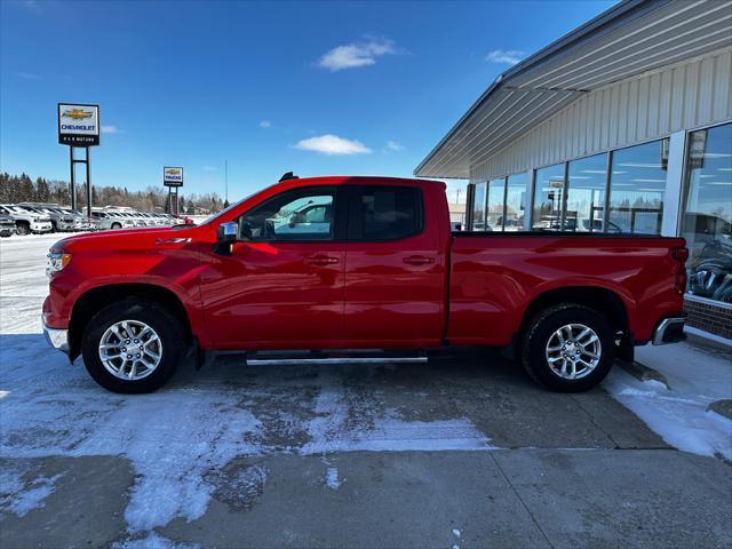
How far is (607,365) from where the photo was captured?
4379 millimetres

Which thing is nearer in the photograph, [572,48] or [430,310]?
[430,310]

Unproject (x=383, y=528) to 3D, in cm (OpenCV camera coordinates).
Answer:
(9, 136, 256)

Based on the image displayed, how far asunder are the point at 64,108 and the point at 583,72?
42121 millimetres

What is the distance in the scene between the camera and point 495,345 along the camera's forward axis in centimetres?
451

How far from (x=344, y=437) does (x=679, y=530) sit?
2.08m

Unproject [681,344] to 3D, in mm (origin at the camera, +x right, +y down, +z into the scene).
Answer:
(4030, 900, 6156)

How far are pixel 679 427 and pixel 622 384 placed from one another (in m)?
0.86

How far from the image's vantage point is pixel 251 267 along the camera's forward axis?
4059 mm

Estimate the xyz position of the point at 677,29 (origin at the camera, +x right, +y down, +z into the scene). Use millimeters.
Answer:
(3637, -2863, 5617)

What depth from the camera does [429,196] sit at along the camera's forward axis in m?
4.36

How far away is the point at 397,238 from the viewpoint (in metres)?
4.22

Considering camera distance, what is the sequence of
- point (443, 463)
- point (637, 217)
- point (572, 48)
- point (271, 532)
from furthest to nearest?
point (637, 217) → point (572, 48) → point (443, 463) → point (271, 532)

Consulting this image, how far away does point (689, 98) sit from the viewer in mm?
6770

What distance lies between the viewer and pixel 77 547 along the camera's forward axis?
2.38 metres

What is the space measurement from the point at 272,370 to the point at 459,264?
88.1 inches

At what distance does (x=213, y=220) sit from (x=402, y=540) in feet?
9.64

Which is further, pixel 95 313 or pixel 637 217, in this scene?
pixel 637 217

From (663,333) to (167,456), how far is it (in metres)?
4.26

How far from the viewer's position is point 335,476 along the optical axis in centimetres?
305

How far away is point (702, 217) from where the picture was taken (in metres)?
6.89

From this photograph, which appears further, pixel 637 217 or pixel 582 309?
pixel 637 217

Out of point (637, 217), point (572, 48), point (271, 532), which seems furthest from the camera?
point (637, 217)
